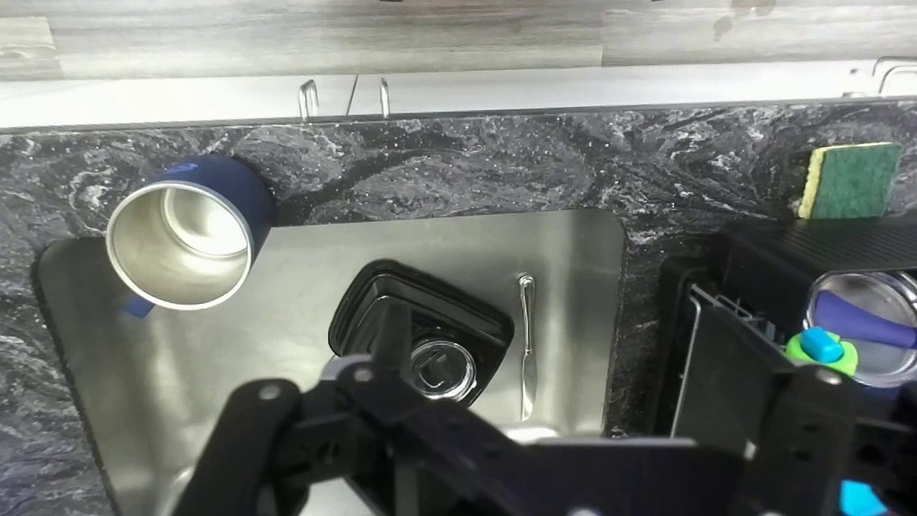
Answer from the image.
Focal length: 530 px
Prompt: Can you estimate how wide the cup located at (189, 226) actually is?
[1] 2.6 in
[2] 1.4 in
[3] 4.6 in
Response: [3] 4.6 in

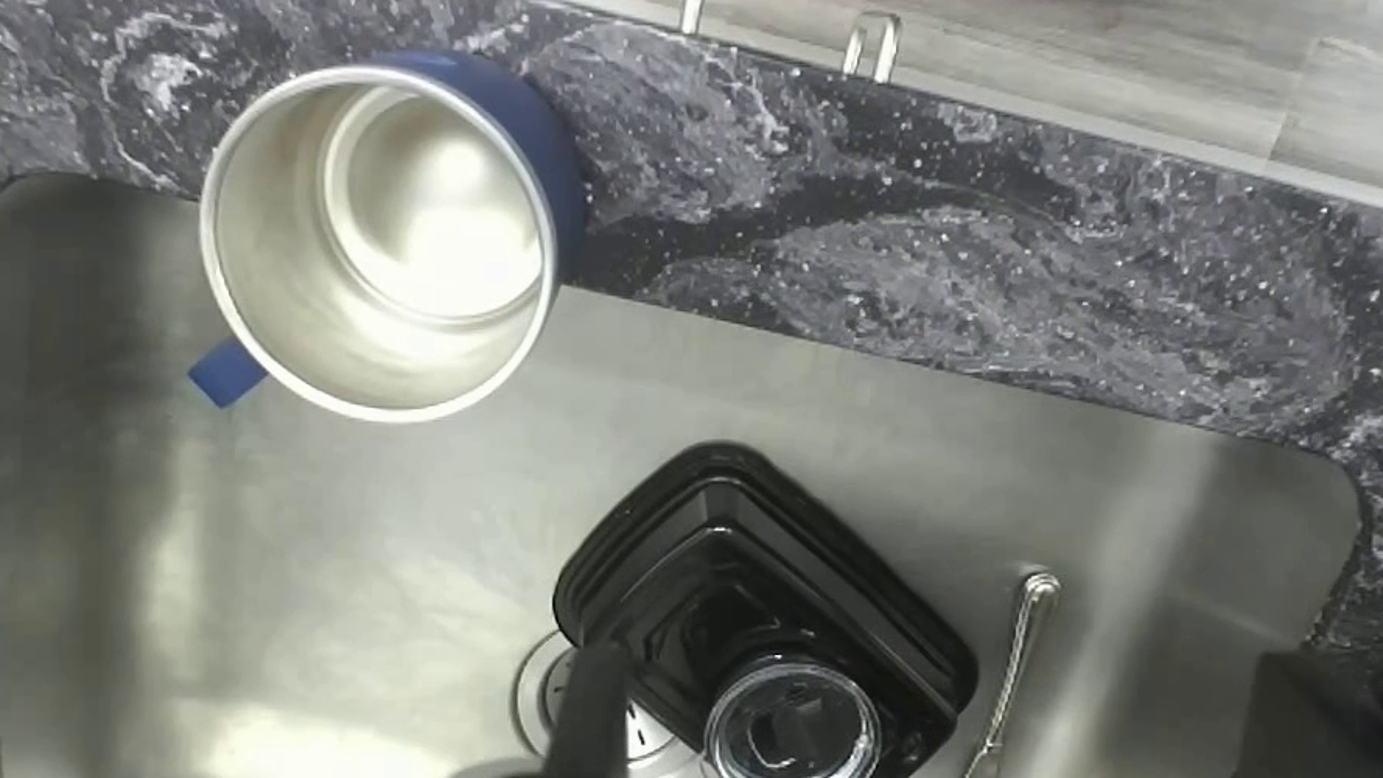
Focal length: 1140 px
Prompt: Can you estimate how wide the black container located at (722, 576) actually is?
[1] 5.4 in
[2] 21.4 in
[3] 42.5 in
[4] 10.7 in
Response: [1] 5.4 in

